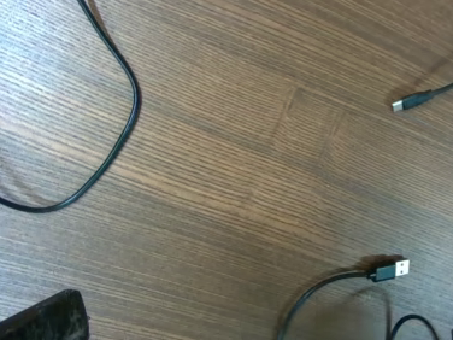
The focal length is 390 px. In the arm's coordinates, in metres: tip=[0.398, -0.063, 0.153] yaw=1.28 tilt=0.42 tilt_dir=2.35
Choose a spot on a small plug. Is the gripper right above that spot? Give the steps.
Small plug: pixel (417, 98)
Spot straight below the gripper: (223, 206)
Gap right in the image: about 0.135 m
Gap up in the image: about 0.074 m
Image right, in the arm's axes = (cos(yaw), sin(yaw)) = (cos(1.28), sin(1.28)) = (0.287, 0.958)
Image up, in the arm's axes = (-sin(yaw), cos(yaw)) = (-0.958, 0.287)
Move = gap right * image right + gap up * image up = 0.135 * (0.287, 0.958) + 0.074 * (-0.958, 0.287) = (-0.032, 0.151) m
Target = tip + move = (0.398, -0.063) + (-0.032, 0.151) = (0.366, 0.088) m
Length of the move = sqrt((-0.032)^2 + 0.151^2) = 0.154 m
Lined up (within 0.02 m)? 0.154 >= 0.02, so no
